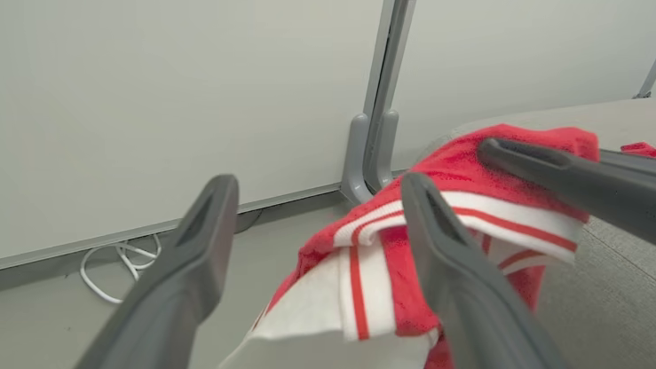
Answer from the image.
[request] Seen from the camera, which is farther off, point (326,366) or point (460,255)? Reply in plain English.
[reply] Between point (326,366) and point (460,255), the object deeper in the scene is point (326,366).
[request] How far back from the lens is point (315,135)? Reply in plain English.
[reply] Judging by eye, point (315,135) is 82.8 centimetres from the camera.
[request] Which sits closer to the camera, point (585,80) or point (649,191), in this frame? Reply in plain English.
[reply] Looking at point (585,80) and point (649,191), what sits nearer the lens is point (649,191).
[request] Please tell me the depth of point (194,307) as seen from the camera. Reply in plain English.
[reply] From where the picture was taken, point (194,307) is about 8.0 centimetres away.
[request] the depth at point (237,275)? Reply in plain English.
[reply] Point (237,275) is at a depth of 78.6 centimetres.
